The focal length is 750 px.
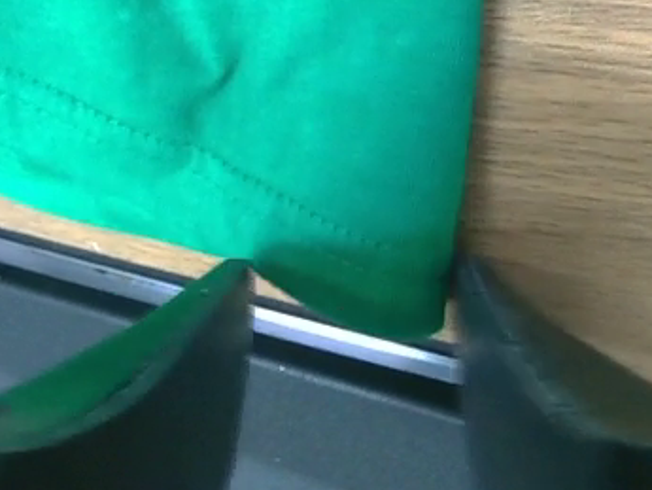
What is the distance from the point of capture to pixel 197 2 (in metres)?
0.137

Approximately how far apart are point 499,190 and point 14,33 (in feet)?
0.342

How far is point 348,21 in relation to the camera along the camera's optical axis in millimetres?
124

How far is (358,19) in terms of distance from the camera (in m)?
0.123

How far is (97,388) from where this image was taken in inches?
3.41

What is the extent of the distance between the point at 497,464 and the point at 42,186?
0.417 ft

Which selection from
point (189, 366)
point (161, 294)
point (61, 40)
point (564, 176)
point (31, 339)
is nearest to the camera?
point (189, 366)

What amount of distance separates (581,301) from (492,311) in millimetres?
42

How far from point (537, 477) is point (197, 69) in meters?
0.101

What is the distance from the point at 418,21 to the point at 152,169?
0.224ft

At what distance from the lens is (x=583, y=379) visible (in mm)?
84

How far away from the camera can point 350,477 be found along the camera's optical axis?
20.1cm

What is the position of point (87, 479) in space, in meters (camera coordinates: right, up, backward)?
(-0.021, -0.021, -0.070)

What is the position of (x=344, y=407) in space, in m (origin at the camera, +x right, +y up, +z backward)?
(0.005, -0.040, -0.188)

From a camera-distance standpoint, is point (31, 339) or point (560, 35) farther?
point (31, 339)

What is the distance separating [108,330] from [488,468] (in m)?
0.138

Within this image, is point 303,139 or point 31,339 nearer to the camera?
point 303,139

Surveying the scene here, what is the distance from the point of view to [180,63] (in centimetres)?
14.5

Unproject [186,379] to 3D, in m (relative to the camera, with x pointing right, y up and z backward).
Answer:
(-0.018, -0.017, -0.101)

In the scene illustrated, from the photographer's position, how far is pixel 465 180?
140 millimetres

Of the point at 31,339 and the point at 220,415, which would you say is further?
the point at 31,339

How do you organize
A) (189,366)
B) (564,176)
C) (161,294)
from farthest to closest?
(161,294)
(564,176)
(189,366)

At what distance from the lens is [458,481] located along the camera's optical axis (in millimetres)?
183
